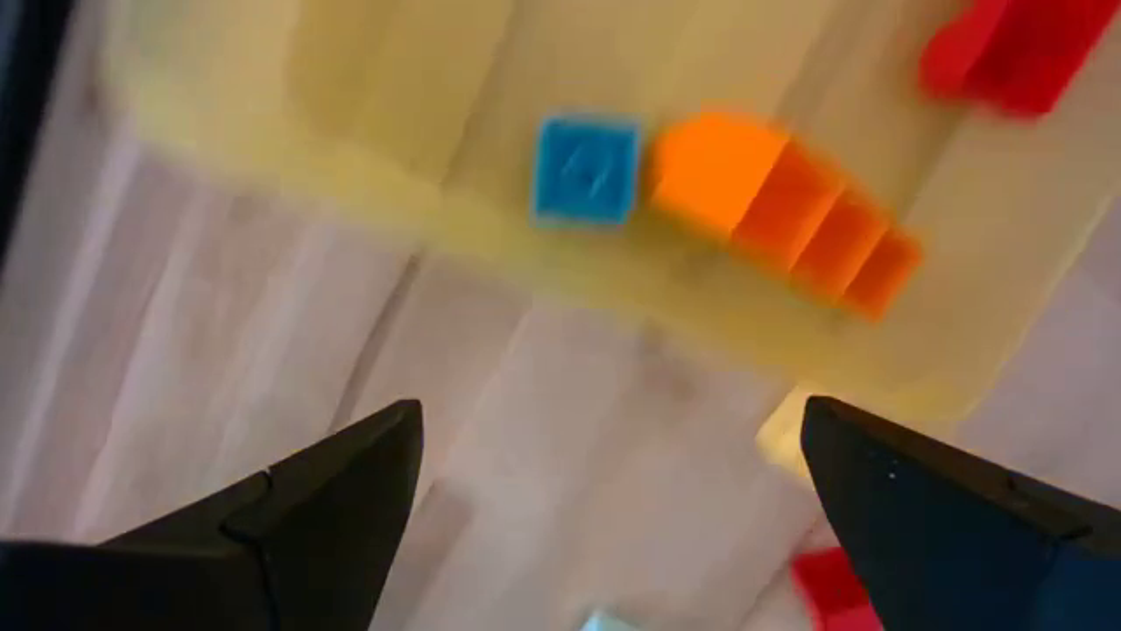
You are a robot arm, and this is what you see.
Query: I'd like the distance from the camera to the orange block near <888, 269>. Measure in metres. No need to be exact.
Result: ~0.18m
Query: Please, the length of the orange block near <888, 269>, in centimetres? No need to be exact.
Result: ~3cm
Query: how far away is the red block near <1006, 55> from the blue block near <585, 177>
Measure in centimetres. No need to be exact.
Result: ~13cm
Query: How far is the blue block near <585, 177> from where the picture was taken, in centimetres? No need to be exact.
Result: ~18cm
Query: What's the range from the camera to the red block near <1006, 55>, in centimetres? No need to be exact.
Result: ~17cm
